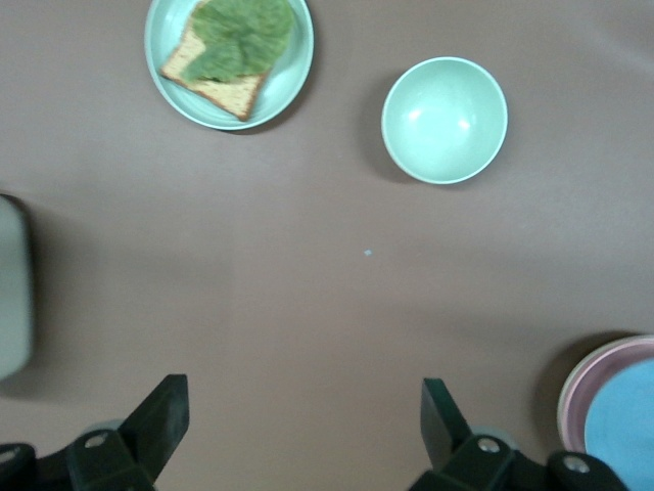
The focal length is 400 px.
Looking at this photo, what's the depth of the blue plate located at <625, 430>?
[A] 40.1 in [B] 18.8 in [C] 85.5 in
B
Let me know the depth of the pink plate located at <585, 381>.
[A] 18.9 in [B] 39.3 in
A
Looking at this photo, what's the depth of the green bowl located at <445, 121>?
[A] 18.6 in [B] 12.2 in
A
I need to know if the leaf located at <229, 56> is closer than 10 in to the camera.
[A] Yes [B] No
B
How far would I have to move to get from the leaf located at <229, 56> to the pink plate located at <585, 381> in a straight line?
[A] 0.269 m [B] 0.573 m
B
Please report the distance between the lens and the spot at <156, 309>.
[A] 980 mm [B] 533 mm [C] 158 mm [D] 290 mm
B
